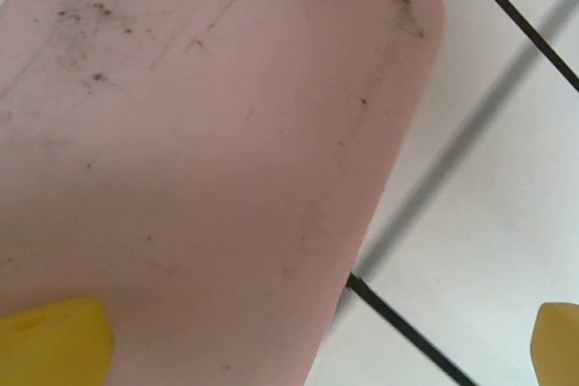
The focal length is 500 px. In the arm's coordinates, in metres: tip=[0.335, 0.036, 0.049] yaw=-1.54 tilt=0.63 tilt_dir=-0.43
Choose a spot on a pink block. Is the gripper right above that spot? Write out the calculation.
Pink block: pixel (191, 141)
Going straight down, the gripper lands at: (305, 312)
Gap right in the image: about -0.024 m
Gap up in the image: about 0.036 m
Image right, in the arm's axes = (cos(yaw), sin(yaw)) = (cos(-1.54), sin(-1.54)) = (0.031, -1.000)
Image up, in the arm's axes = (-sin(yaw), cos(yaw)) = (1.000, 0.031)
Move = gap right * image right + gap up * image up = -0.024 * (0.031, -1.000) + 0.036 * (1.000, 0.031) = (0.035, 0.025) m
Goal = tip + move = (0.335, 0.036) + (0.035, 0.025) = (0.370, 0.061) m
Length of the move = sqrt(0.035^2 + 0.025^2) = 0.043 m
Lined up (within 0.02 m)? 0.043 >= 0.02, so no
